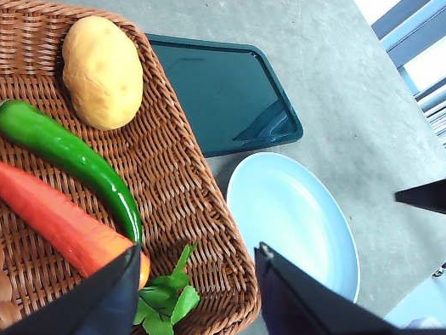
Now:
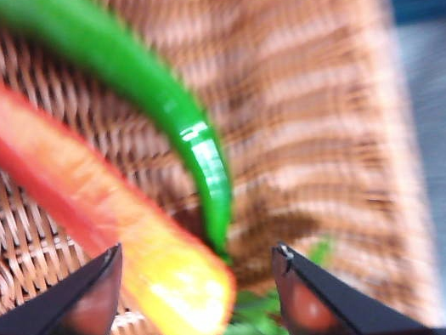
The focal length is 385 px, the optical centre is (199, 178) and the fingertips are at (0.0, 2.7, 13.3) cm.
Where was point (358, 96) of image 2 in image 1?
[195, 167]
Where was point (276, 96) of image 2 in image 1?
[153, 180]
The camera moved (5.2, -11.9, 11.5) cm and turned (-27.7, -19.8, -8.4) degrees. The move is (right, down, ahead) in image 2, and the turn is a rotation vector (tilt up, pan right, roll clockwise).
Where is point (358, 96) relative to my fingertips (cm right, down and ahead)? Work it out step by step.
Same point in image 1: (195, 167)
Lens distortion: small
Corrected for the turn = (195, 167) rotated by (27.7, 19.8, 8.4) degrees = (364, -37)
Disparity in y = -37 − 96 = -133 px
Pixels from centre = -37 − 178 = -215 px
Depth = (focal length × move down − pixels from centre × move ahead) / disparity = (385 × (-11.9) − (-215) × 11.5) / (-133) = (-4581.5 − (-2472.5)) / (-133) = -2109 / (-133) = 15.9 cm
Right of the camera = (x − centre x) × depth / focal length = (358 − 199) × 15.9 / 385 = 6.6 cm
Down from the camera = (y − centre y) × depth / focal length = (96 − 178) × 15.9 / 385 = -3.4 cm
From the fingertips = (right, down, depth) − fingertips = (6.6, -3.4, 15.9) − (0.0, 2.7, 13.3) = (6.6, -6.1, 2.6) cm
If I closed now, would that point be between the fingertips? no
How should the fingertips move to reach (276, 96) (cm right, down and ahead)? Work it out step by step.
Same point in image 1: (153, 180)
Lens distortion: small
Corrected for the turn = (153, 180) rotated by (27.7, 19.8, 8.4) degrees = (309, -22)
Disparity in y = -22 − 96 = -118 px
Pixels from centre = -22 − 178 = -200 px
Depth = (focal length × move down − pixels from centre × move ahead) / disparity = (385 × (-11.9) − (-200) × 11.5) / (-118) = (-4581.5 − (-2300)) / (-118) = -2281.5 / (-118) = 19.3 cm
Right of the camera = (x − centre x) × depth / focal length = (276 − 199) × 19.3 / 385 = 3.9 cm
Down from the camera = (y − centre y) × depth / focal length = (96 − 178) × 19.3 / 385 = -4.1 cm
From the fingertips = (right, down, depth) − fingertips = (3.9, -4.1, 19.3) − (0.0, 2.7, 13.3) = (3.9, -6.8, 6.0) cm
If I closed now, would that point be between the fingertips? no
